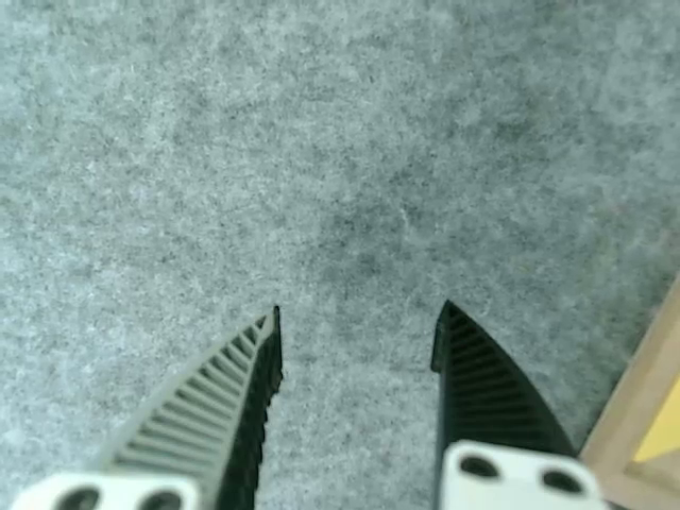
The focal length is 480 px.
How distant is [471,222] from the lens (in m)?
0.143

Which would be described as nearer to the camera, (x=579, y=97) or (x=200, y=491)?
(x=200, y=491)

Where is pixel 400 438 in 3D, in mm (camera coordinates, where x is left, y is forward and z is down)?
(-20, 154, 57)

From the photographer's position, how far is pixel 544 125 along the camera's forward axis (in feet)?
0.454

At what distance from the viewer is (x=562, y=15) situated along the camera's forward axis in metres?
0.134

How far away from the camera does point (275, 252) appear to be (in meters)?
0.145

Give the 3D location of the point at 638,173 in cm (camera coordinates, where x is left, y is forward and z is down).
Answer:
(-8.7, 13.9, -2.5)

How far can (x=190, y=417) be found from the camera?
0.090m

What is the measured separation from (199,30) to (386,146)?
6.3 cm

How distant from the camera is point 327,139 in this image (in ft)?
0.459

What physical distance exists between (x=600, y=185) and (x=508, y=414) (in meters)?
0.085

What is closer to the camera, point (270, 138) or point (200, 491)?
point (200, 491)

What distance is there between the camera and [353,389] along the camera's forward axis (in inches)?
5.95

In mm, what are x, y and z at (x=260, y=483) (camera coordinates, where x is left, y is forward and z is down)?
(25, 156, 73)

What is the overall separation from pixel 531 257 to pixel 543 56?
0.057m

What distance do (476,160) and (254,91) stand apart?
0.221ft

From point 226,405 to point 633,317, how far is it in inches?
4.86

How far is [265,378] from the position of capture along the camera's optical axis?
0.106 m

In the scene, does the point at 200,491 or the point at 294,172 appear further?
the point at 294,172

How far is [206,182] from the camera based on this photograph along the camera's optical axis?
142 millimetres

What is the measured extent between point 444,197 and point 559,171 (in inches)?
1.33
